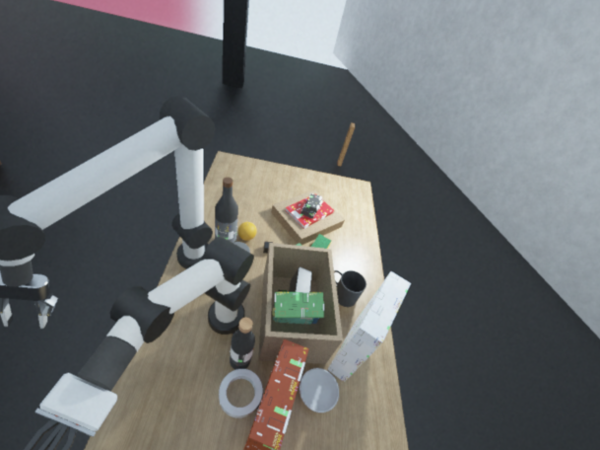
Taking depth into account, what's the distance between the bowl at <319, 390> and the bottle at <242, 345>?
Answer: ~11 in
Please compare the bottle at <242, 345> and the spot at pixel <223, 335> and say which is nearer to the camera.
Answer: The bottle at <242, 345>
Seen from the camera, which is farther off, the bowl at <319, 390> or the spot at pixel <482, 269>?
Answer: The spot at pixel <482, 269>
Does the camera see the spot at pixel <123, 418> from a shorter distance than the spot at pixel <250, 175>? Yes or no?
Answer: Yes
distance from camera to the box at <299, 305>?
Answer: ~32 in
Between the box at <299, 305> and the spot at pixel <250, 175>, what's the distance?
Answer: ~32 in
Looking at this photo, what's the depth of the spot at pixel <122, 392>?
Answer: ~30 in
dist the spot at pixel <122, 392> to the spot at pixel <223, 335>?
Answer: ~11 in
